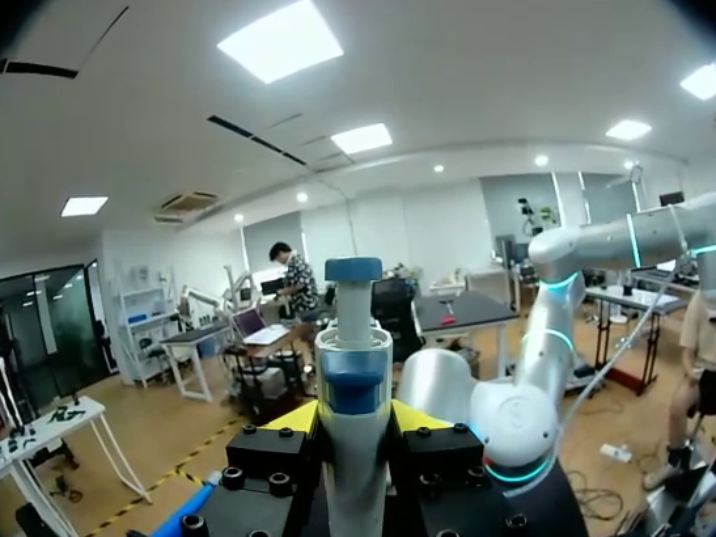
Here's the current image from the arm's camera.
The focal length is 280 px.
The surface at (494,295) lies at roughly 474 cm from the camera.
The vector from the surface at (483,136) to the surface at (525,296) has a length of 287 cm.
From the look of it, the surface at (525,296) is 434 cm from the camera.
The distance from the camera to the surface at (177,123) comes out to 168 cm.
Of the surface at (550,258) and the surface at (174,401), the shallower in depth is the surface at (550,258).
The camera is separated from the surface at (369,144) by 307 cm.
